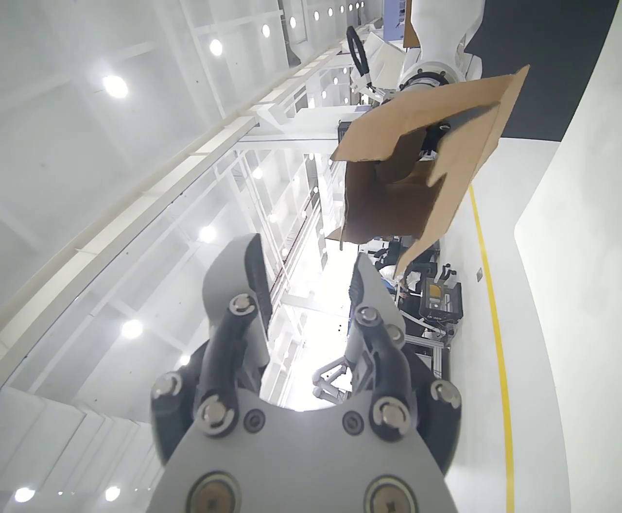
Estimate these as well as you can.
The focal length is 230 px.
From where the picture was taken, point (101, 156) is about three hundred ninety-five centimetres away.
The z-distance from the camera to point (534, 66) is sixty-eight centimetres.
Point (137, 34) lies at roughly three hundred eighty-four centimetres from the camera.
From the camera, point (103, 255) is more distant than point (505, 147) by one hundred sixty-three centimetres.
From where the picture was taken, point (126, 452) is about four hundred forty-one centimetres away.
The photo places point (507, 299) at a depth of one hundred seventy centimetres.
